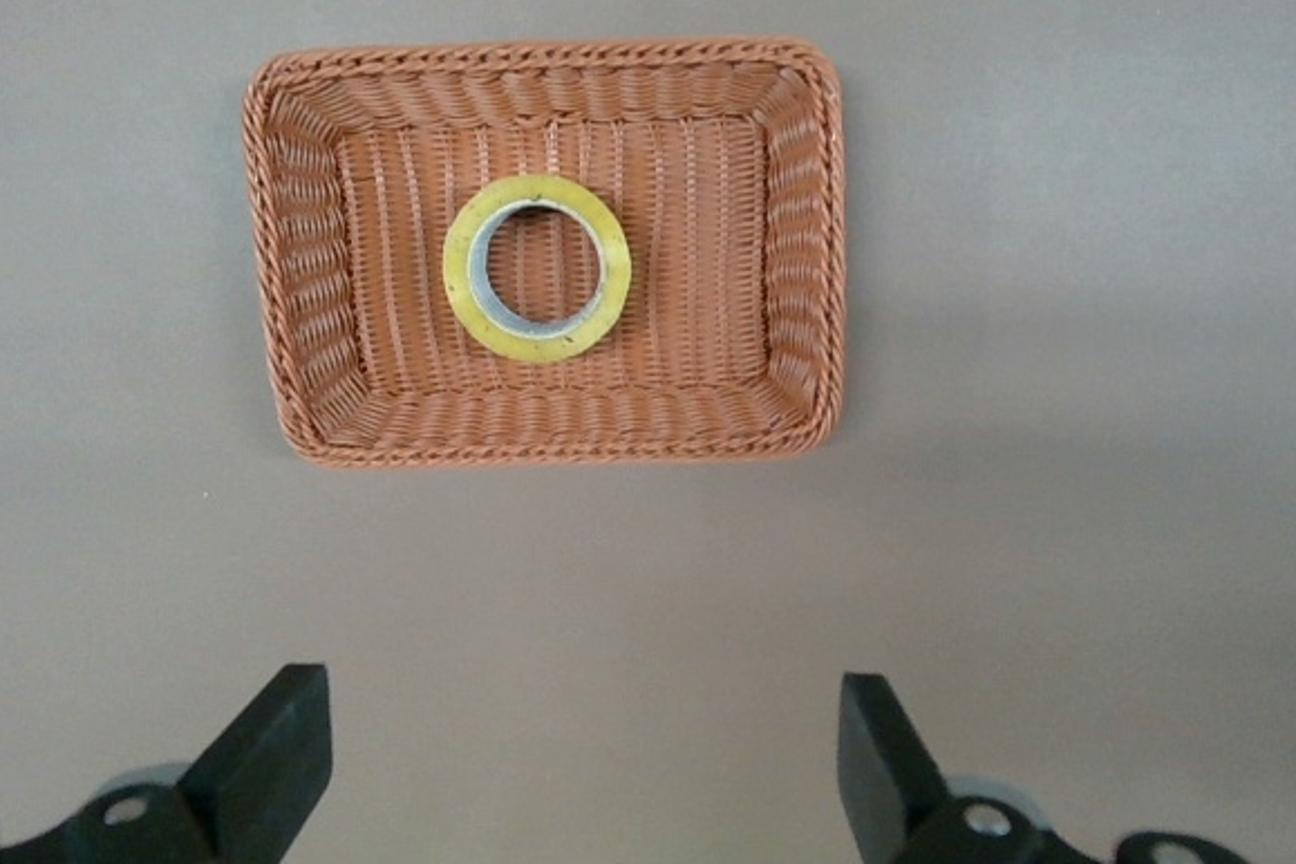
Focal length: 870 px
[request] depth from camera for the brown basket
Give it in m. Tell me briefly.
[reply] That's 0.551 m.
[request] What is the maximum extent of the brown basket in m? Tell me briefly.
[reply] I'd put the brown basket at 0.344 m.
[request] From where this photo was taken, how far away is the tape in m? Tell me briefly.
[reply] Roughly 0.526 m.
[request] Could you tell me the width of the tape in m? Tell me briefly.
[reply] I'd put it at 0.111 m.
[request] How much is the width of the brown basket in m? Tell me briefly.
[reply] 0.242 m wide.
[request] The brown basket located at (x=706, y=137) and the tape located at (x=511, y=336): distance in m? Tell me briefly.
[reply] Roughly 0.177 m in a straight line.
